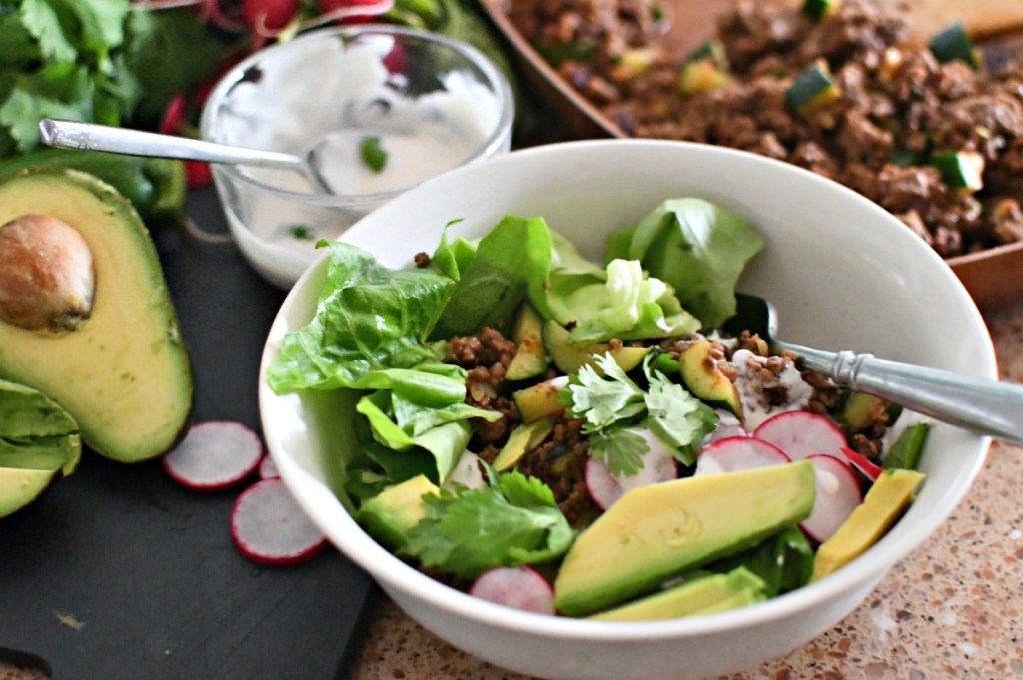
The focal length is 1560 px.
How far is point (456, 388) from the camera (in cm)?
44.4
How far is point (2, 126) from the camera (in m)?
0.57
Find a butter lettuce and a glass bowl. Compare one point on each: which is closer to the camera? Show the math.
Butter lettuce: at (361, 325), depth ≈ 45.4 cm
Glass bowl: at (350, 129), depth ≈ 62.7 cm
Comparison: 45.4 < 62.7
Closer to the camera: butter lettuce
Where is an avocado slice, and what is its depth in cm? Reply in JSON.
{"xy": [677, 532], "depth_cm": 39.8}
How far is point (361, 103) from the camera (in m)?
0.63
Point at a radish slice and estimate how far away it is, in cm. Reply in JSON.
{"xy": [214, 456], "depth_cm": 50.8}
